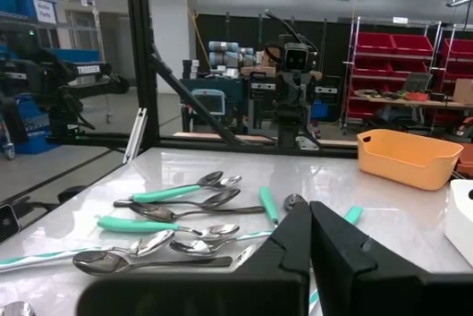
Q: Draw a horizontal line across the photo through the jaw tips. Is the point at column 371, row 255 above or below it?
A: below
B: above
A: A
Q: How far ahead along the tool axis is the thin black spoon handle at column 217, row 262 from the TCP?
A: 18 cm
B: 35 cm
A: A
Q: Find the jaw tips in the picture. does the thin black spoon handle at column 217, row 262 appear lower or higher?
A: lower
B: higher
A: A
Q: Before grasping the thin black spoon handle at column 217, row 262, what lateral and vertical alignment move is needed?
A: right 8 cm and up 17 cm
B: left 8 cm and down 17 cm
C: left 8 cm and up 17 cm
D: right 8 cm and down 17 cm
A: B
